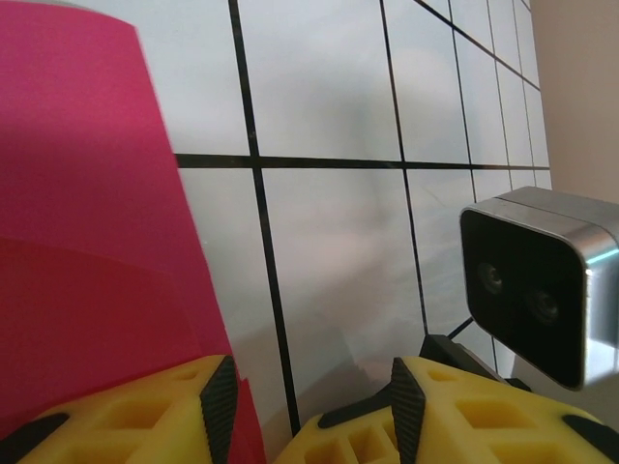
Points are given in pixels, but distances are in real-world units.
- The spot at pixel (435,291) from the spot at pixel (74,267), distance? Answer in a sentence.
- It comes to 0.181 m.
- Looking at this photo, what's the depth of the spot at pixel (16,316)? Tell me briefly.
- 0.072 m, roughly.
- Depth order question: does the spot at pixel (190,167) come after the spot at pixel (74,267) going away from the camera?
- Yes
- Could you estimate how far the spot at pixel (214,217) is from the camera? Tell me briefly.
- 0.110 m or so.
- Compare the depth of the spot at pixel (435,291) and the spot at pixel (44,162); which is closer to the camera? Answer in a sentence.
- The spot at pixel (44,162) is the nearer one.
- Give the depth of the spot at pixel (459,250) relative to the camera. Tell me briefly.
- Somewhere near 0.243 m.
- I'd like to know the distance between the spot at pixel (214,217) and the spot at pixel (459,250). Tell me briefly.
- Straight line: 0.182 m.
